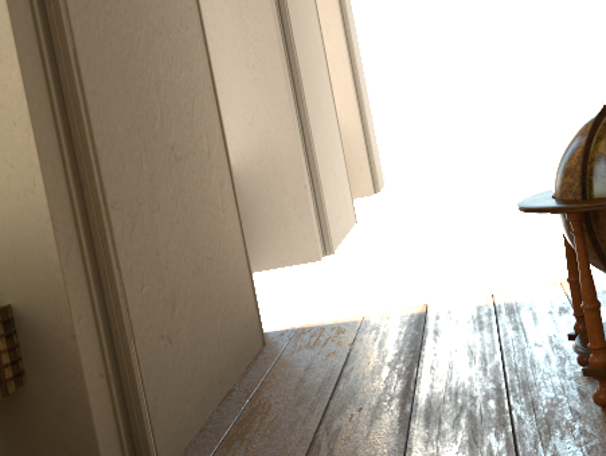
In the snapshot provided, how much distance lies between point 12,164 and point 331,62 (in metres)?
15.8

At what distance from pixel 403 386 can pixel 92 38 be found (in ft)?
8.42

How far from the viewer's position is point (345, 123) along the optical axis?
20843mm

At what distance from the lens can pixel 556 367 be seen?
21.3 ft

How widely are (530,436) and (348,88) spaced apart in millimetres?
15761

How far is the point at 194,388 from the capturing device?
6.79 m

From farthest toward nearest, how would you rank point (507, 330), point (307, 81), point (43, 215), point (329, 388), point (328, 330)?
point (307, 81) > point (328, 330) > point (507, 330) > point (329, 388) > point (43, 215)

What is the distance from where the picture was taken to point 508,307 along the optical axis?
8.47 meters

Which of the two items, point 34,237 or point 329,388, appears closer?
point 34,237

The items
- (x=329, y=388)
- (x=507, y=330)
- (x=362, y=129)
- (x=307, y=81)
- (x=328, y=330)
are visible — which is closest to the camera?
(x=329, y=388)

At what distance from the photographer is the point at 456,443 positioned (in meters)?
5.49

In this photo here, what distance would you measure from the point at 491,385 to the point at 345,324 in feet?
8.93

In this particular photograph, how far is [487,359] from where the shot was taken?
699 centimetres

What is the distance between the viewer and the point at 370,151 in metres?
21.2

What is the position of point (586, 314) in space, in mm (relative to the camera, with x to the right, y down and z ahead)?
(1322, 402, 5497)

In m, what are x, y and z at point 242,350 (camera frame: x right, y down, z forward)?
(-0.41, 0.83, 8.16)

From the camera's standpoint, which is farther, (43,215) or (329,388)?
(329,388)

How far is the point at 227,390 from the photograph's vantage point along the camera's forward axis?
7551 millimetres

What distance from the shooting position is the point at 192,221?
7.41 metres

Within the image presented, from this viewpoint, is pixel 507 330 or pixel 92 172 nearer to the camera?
pixel 92 172

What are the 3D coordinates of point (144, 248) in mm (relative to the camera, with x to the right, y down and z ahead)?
(-823, 103, 6294)

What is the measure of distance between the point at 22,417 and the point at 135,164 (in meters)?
1.56

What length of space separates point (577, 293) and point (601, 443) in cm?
132
